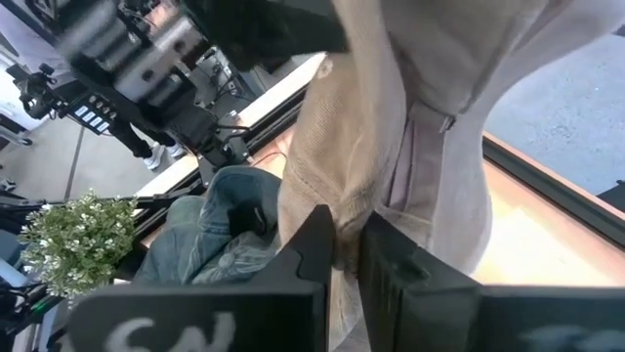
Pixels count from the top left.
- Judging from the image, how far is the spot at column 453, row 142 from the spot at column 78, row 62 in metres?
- 0.158 metres
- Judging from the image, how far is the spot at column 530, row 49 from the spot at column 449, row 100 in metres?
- 0.035 metres
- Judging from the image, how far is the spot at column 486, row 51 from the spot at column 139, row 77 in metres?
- 0.148 metres
